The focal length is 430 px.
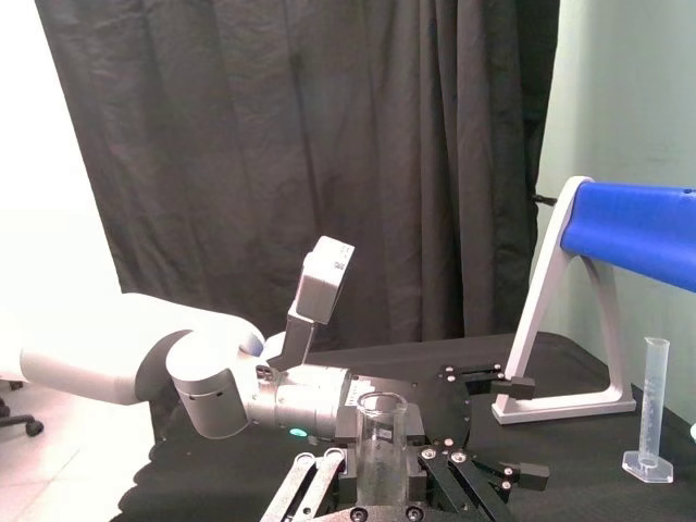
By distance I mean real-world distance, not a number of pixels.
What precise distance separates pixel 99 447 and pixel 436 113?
1.748 metres

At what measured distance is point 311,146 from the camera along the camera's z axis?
1139 millimetres

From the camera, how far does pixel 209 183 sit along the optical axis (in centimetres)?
119.1

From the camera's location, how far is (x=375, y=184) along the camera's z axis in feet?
3.753

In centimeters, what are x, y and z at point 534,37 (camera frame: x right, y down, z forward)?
(40.8, -51.6, 94.9)

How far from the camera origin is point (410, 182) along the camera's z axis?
1.075 m

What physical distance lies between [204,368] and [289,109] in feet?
3.053

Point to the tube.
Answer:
[380, 429]

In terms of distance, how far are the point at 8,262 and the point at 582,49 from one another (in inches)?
82.74

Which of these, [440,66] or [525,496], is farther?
[440,66]

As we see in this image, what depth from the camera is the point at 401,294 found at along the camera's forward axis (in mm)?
1168

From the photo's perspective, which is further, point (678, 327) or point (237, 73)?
point (237, 73)

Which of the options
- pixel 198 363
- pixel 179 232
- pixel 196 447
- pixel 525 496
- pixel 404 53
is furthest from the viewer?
pixel 179 232

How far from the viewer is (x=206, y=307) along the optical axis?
4.209ft

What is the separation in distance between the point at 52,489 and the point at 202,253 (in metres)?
1.042

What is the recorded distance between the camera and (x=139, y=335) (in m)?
0.372

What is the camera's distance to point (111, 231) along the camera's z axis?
1234 millimetres

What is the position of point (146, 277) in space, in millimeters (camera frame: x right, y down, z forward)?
(-615, 30, 1273)
